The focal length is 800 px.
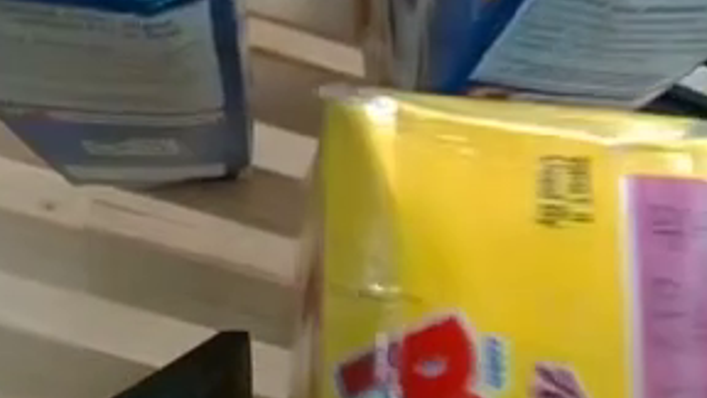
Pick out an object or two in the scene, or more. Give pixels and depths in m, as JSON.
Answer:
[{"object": "yellow box", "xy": [519, 359], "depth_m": 0.076}]

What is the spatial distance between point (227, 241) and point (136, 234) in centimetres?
2.2

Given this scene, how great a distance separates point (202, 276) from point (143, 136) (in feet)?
0.21

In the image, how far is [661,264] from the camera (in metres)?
0.08

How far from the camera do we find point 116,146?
0.14m

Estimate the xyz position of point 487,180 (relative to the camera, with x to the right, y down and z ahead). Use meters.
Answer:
(0.013, -0.002, 0.079)

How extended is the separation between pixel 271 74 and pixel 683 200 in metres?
0.14

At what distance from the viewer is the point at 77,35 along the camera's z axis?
3.47 inches

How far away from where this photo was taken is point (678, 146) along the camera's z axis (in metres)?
0.08

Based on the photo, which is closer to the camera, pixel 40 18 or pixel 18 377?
pixel 40 18

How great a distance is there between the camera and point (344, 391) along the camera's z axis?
2.97 inches

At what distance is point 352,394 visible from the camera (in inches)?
2.96

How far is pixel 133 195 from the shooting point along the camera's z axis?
0.632 feet

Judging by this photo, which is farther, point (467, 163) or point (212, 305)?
point (212, 305)

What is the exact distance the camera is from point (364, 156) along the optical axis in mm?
80

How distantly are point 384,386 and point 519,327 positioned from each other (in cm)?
1.4

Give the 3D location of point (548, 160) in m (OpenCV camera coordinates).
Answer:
(0.020, -0.004, 0.080)

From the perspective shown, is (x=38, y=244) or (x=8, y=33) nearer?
(x=8, y=33)
